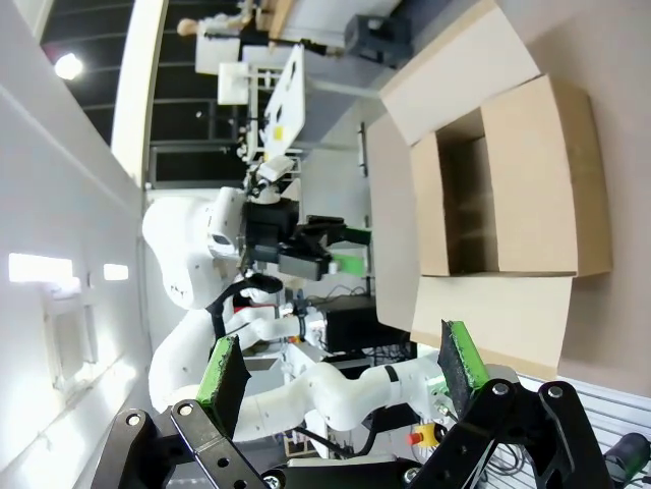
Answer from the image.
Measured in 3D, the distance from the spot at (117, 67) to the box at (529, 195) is 16.2 ft.
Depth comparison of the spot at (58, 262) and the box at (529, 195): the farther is the spot at (58, 262).
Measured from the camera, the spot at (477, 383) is 0.4 ft away.
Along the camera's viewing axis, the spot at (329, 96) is 11.7 ft out.
